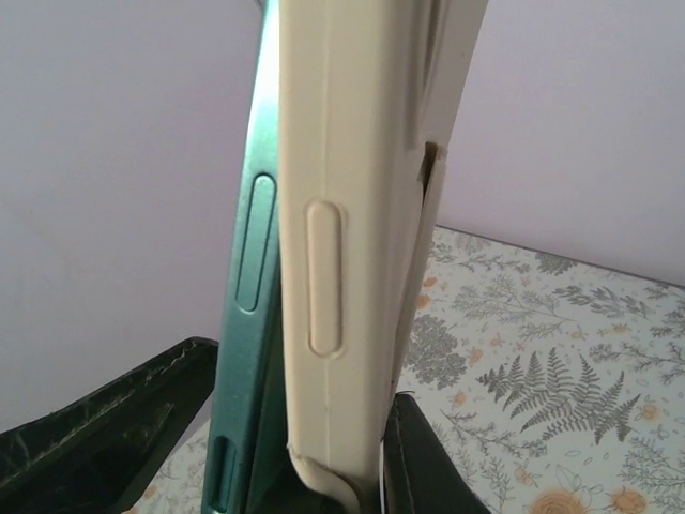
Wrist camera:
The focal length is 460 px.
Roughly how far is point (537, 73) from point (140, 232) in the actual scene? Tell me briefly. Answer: About 54.1 centimeters apart.
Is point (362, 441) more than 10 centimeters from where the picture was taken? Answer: No
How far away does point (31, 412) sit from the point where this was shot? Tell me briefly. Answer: Somewhere near 64.1 centimeters.
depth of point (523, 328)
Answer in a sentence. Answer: It's roughly 52.2 centimeters from the lens.
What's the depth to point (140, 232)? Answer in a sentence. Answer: It's about 65.7 centimeters away.
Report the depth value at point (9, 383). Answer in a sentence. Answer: The depth is 62.0 centimeters.
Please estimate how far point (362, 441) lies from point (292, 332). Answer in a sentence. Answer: It comes to 1.9 centimeters.
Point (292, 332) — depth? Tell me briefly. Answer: 5.9 centimeters or so.
